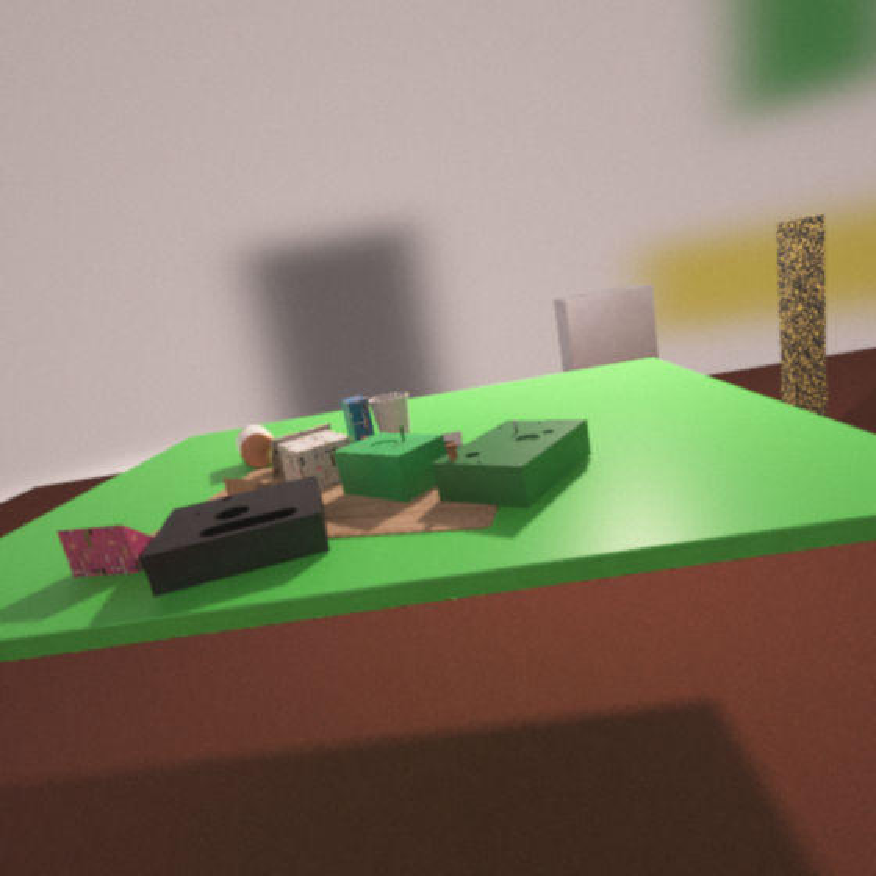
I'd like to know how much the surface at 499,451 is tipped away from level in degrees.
0
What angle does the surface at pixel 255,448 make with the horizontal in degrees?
90
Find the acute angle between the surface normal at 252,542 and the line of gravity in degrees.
90
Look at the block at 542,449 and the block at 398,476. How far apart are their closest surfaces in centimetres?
4
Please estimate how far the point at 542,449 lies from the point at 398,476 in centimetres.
20
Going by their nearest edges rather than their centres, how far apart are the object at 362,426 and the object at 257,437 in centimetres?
15
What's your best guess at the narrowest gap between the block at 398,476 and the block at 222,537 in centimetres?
5
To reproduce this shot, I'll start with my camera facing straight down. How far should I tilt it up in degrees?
76
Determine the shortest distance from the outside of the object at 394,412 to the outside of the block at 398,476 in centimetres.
12
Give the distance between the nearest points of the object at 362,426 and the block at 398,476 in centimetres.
12
